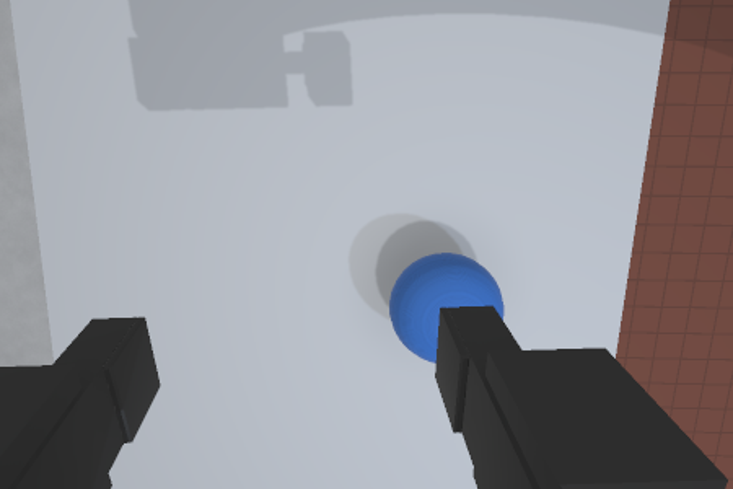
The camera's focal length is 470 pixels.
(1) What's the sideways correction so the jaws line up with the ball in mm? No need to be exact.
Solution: right: 66 millimeters
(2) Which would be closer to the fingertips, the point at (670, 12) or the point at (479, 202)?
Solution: the point at (479, 202)
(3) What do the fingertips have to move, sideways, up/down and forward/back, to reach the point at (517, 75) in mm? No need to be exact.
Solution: right: 123 millimeters, up: 50 millimeters and forward: 212 millimeters
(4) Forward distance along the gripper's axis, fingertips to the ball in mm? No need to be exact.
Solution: around 132 millimeters
